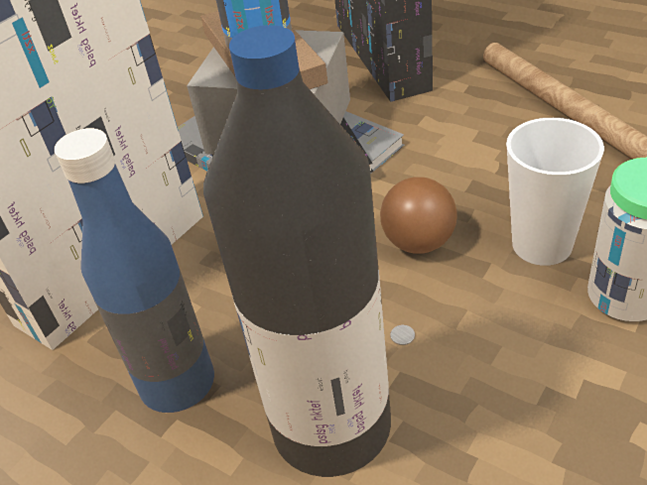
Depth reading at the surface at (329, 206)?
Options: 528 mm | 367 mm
367 mm
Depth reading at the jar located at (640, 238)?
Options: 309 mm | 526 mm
526 mm
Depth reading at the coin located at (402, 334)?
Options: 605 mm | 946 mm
605 mm
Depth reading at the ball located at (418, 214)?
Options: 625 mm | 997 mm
625 mm
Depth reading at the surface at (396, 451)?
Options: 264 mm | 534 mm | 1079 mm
534 mm
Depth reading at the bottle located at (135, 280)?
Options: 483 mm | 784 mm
483 mm
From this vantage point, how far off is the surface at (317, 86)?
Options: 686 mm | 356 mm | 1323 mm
686 mm
